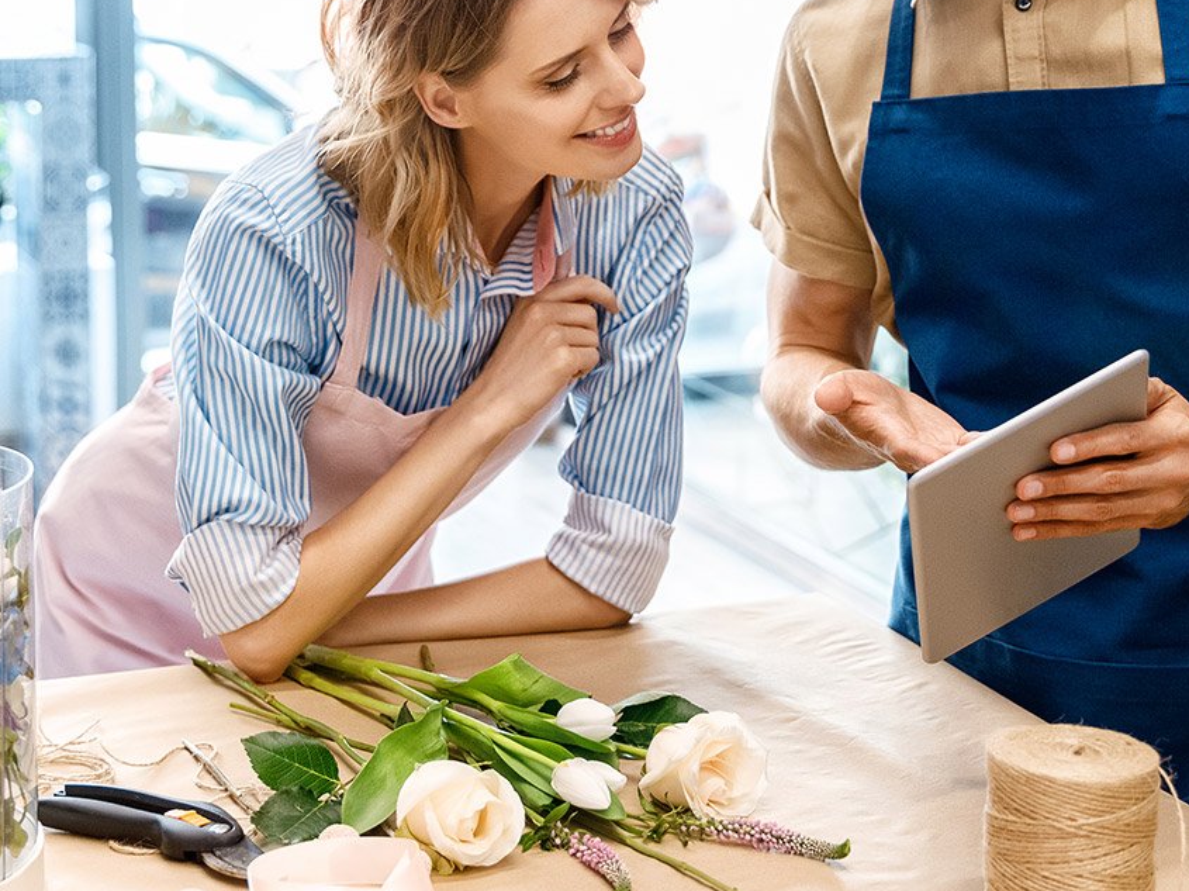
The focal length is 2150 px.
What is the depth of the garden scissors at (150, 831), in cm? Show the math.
Edge pixels: (49, 795), (260, 855)
True size across the line of sight ≈ 14.4 cm
Size in pixels = sqrt((260 - 49)^2 + (855 - 795)^2) = 219 px
Distance = focal length * true size / size in pixels = 2150 * 14.4 / 219 = 141.4 cm
